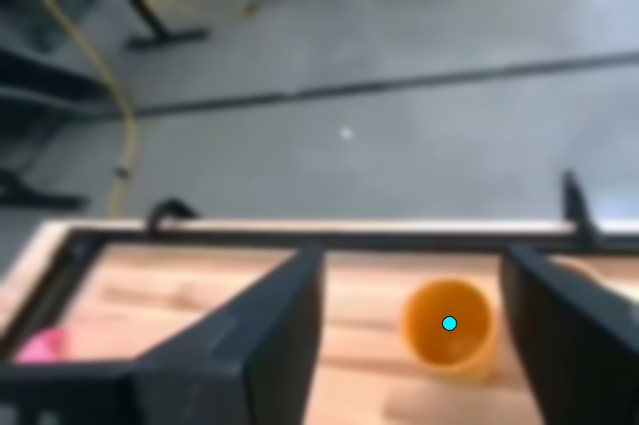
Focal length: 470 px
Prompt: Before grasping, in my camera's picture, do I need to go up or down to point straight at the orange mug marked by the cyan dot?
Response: down

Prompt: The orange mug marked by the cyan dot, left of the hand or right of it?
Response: right

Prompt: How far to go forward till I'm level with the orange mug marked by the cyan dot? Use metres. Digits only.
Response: 0.29

